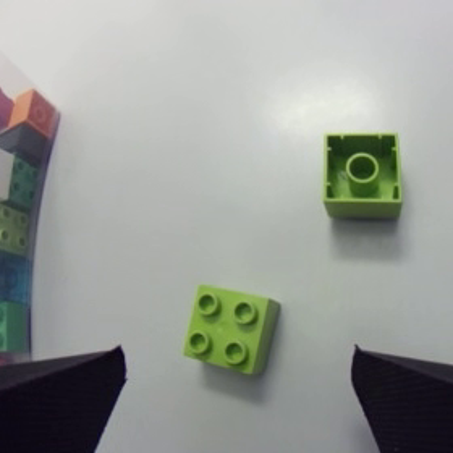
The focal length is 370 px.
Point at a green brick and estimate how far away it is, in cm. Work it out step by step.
Pixel: (228, 337)
Opposite edges: (222, 366), (240, 294)
Span in the image = √((240 - 222)² + (366 - 294)²) = 74 px
Real span ≈ 3.0 cm
Depth = focal length × real span / span in the image = 370 × 3.0 / 74 = 15.0 cm
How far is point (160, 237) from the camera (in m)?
0.189
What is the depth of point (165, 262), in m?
0.185
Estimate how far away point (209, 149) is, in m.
0.191
